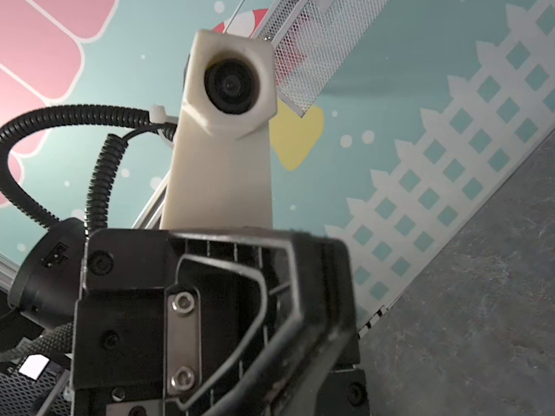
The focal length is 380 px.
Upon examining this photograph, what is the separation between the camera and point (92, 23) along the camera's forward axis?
59.7cm

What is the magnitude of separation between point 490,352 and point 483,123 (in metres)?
0.374

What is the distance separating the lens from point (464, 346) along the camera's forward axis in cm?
48.6

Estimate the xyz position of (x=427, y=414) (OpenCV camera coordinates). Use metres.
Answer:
(0.187, 0.243, 0.469)

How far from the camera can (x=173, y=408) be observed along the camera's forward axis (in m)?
0.104

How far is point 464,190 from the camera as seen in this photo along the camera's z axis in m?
0.693

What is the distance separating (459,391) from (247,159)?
1.437 ft

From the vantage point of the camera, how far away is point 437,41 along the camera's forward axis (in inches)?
24.65

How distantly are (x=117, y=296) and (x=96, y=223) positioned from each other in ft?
0.211

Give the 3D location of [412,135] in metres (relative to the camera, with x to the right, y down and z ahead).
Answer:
(0.226, -0.112, 0.663)

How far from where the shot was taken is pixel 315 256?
0.211ft

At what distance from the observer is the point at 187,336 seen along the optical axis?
11.4 centimetres

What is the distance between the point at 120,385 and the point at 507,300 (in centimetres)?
49.4

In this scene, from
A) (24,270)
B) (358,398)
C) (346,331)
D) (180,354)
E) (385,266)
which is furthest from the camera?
(385,266)

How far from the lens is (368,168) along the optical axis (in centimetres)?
67.5

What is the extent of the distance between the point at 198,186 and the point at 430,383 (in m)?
0.470

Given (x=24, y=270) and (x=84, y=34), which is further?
(x=84, y=34)

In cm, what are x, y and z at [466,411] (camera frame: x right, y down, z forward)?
(21.6, 22.0, 43.0)

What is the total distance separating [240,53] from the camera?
5.81 inches

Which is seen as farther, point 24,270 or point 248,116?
point 24,270

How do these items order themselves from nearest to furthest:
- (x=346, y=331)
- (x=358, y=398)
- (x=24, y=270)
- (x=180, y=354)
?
(x=346, y=331) → (x=180, y=354) → (x=358, y=398) → (x=24, y=270)

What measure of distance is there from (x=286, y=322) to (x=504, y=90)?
28.40 inches

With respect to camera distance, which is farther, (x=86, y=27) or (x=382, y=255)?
(x=382, y=255)
